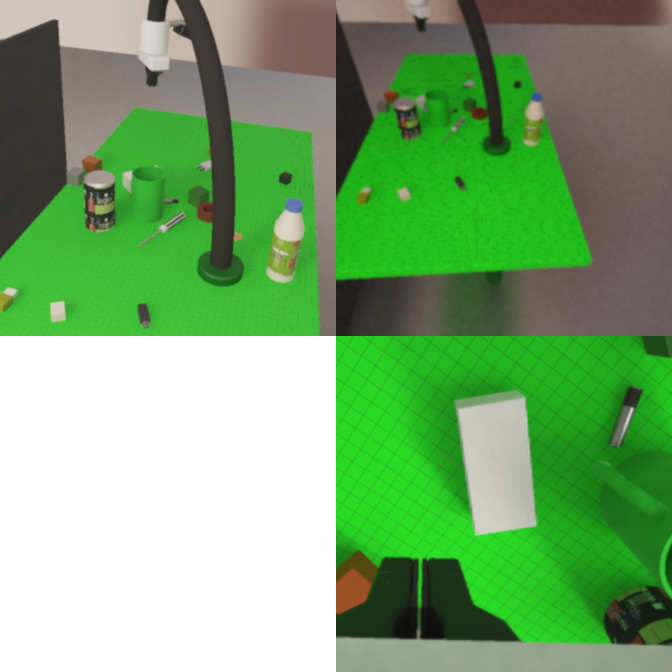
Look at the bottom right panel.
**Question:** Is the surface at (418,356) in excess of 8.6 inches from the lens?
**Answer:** Yes.

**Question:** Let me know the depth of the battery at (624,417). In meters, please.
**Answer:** About 0.369 meters.

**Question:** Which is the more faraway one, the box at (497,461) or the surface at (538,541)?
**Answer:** The surface at (538,541).

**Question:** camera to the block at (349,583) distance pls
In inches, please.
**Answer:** About 14.2 inches.

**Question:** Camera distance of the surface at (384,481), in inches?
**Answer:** About 14.5 inches.

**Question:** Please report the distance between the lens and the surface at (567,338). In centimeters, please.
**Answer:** About 35.1 centimeters.

